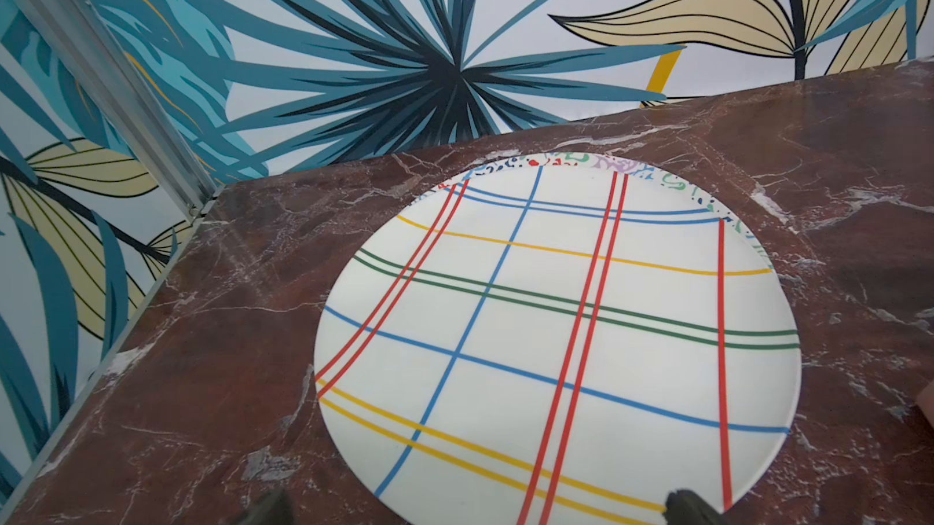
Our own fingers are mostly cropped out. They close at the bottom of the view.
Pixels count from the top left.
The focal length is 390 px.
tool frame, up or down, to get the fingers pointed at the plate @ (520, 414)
down

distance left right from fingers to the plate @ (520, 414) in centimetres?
right by 2.2

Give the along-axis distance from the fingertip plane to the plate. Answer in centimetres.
7.7

